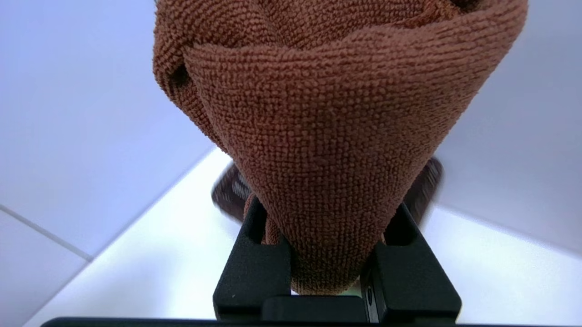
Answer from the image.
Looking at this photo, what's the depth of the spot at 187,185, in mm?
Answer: 664 millimeters
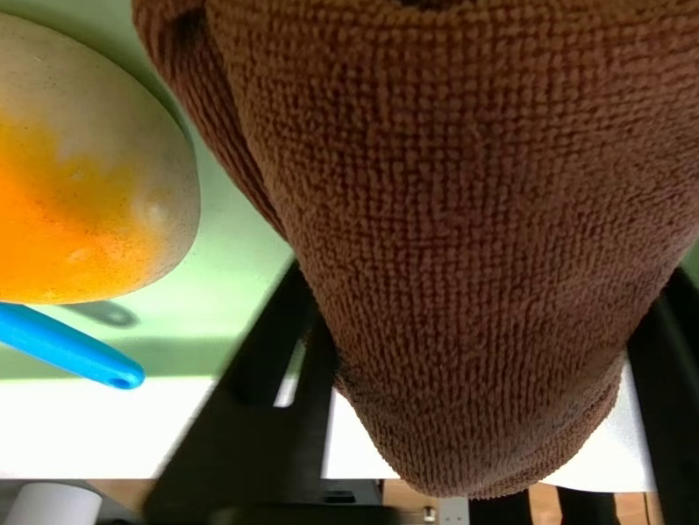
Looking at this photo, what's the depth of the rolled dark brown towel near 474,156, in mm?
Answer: 62 millimeters
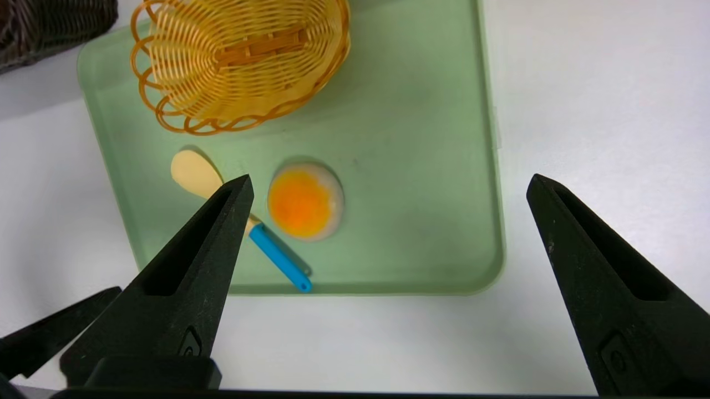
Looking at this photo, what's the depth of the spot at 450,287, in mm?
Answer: 299 millimeters
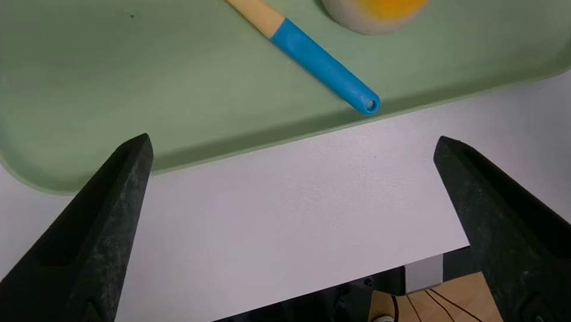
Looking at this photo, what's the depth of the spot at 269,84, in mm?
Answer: 228 millimeters
